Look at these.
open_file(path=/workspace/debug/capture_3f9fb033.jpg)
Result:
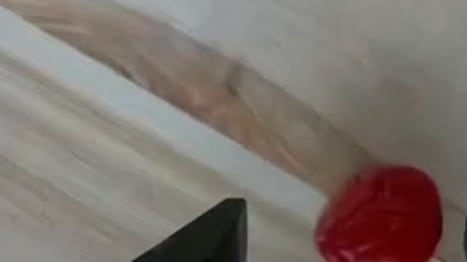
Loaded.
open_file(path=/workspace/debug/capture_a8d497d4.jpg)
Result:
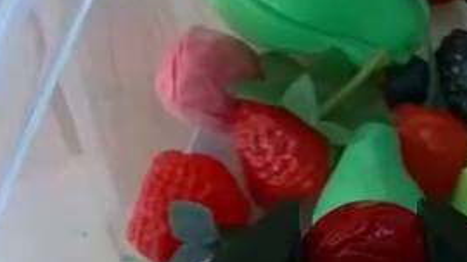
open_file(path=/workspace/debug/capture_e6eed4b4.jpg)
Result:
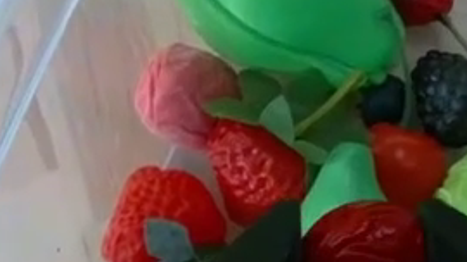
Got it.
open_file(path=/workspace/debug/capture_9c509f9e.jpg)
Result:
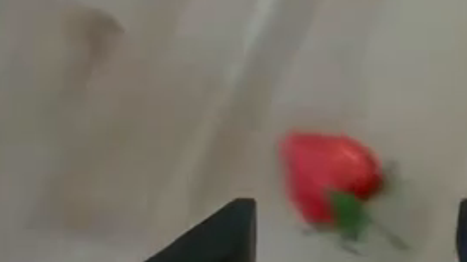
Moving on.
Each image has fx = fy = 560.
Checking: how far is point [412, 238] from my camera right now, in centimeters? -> The distance from the camera to point [412, 238] is 22.6 centimetres.
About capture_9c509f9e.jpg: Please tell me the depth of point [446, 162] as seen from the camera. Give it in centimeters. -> In camera coordinates, point [446, 162] has a depth of 22.3 centimetres.
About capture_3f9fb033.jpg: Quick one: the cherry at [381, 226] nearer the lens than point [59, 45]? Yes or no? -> Yes
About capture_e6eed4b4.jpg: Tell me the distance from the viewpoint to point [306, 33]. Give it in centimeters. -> From the lens, point [306, 33] is about 12.7 centimetres away.
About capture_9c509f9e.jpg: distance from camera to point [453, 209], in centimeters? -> Looking through the camera, point [453, 209] is about 22.5 centimetres away.
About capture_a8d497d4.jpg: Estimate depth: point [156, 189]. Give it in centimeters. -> The distance between the lens and point [156, 189] is 14.4 centimetres.
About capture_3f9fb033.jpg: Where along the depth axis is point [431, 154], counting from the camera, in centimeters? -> In camera coordinates, point [431, 154] has a depth of 11.8 centimetres.
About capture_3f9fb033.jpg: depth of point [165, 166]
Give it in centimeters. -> Relative to the camera, point [165, 166] sits at a depth of 13.5 centimetres.
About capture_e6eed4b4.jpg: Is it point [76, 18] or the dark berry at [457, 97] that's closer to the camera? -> Of point [76, 18] and the dark berry at [457, 97], the one in front from the camera's view is the dark berry at [457, 97].
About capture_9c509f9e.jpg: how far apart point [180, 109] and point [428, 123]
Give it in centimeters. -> The straight-line distance between point [180, 109] and point [428, 123] is 9.9 centimetres.
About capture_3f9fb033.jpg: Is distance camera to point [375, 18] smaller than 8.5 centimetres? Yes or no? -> No
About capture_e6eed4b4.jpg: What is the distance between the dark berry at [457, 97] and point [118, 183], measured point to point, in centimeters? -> Between the dark berry at [457, 97] and point [118, 183], the distance is 10.8 centimetres.
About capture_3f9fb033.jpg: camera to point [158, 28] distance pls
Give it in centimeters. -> The distance from the camera to point [158, 28] is 13.4 centimetres.
